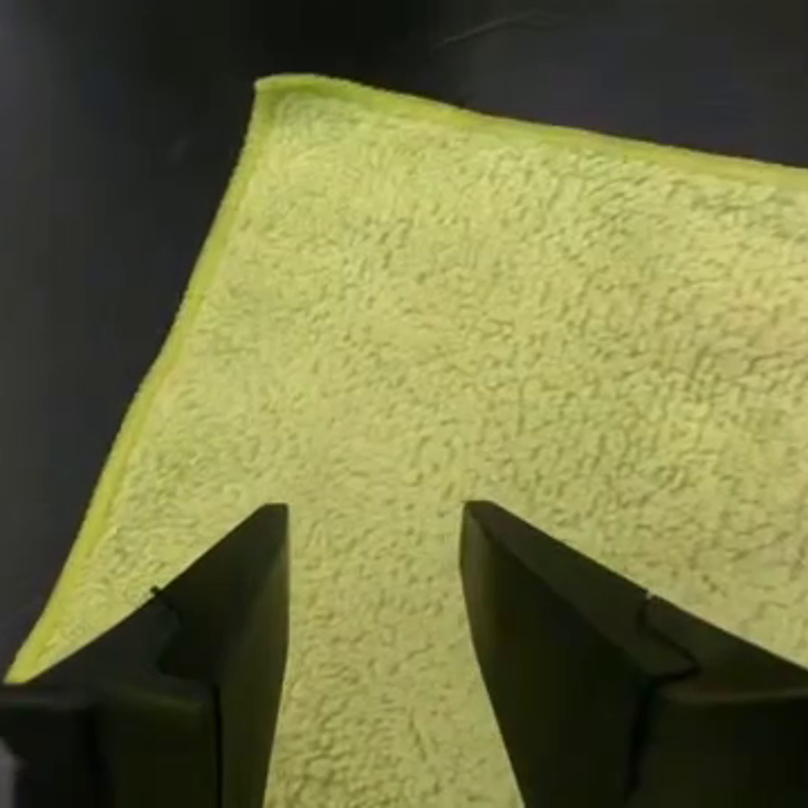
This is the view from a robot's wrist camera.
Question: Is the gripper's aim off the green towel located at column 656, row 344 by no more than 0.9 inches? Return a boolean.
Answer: False

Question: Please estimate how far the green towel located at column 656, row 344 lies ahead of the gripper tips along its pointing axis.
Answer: 3.0 centimetres

